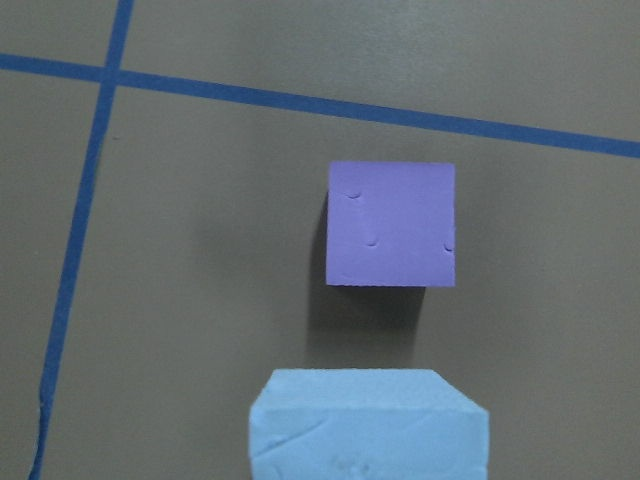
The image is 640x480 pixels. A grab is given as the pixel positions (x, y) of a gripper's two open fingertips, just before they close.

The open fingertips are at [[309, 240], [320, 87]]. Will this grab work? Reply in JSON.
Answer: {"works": false, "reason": "finger_hits_object"}

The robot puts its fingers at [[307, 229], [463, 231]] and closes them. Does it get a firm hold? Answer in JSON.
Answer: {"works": true}

